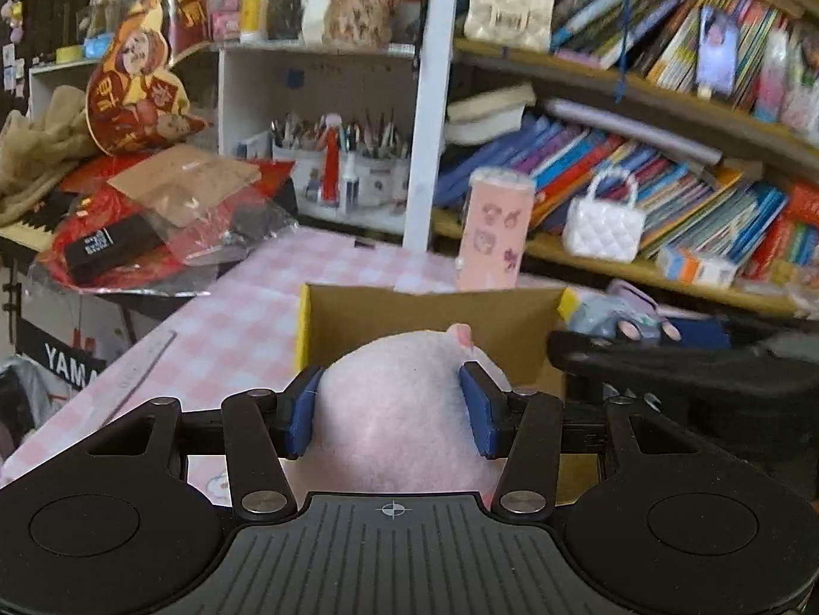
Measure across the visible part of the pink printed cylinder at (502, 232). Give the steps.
Physical size ≈ 7.9 cm
Opposite edges: (465, 226), (525, 236)
Size in pixels = √((525 - 465)² + (236 - 226)²) = 61 px
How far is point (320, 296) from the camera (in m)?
0.352
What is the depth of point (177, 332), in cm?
44.6
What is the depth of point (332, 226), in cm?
80.8
